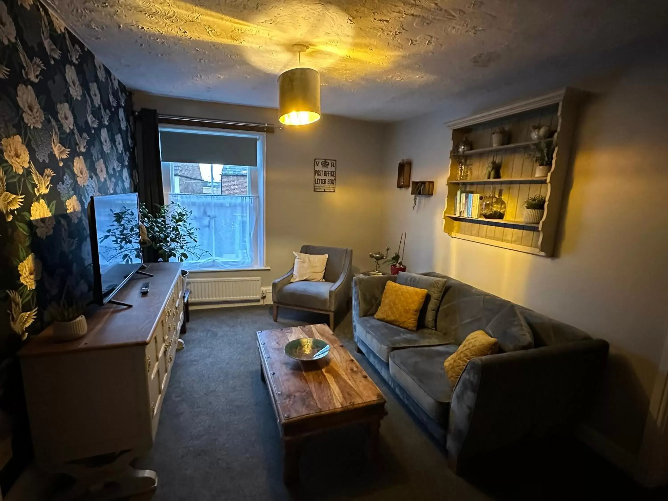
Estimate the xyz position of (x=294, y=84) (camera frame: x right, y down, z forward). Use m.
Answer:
(-0.25, -1.02, 2.01)

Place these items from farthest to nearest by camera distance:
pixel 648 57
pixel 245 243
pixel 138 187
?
pixel 245 243, pixel 138 187, pixel 648 57

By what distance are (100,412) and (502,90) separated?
3376 mm

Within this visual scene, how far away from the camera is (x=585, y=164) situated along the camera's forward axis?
2.03 metres

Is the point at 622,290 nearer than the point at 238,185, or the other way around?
the point at 622,290

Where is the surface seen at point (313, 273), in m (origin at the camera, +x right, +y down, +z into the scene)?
(-0.24, 0.27, 3.84)

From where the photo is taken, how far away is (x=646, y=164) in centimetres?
173

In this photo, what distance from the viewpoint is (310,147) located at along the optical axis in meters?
4.03

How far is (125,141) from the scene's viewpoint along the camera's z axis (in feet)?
10.1

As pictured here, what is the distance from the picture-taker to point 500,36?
1.79 meters

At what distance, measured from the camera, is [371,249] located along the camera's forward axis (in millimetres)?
4555

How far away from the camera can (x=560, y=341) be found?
1.94 meters

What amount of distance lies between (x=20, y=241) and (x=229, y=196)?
2527mm

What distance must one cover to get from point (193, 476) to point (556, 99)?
2.99 metres

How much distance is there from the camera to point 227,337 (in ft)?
10.6

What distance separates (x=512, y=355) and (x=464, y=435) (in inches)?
18.8

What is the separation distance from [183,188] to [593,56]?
376cm

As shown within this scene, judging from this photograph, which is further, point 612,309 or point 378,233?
point 378,233

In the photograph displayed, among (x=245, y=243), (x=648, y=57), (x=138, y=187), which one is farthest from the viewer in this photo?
(x=245, y=243)

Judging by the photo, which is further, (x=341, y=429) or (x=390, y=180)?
(x=390, y=180)

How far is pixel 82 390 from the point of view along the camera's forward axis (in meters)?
1.48

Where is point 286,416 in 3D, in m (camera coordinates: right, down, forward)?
(-0.23, 0.81, 1.59)

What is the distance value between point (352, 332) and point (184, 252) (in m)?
2.13
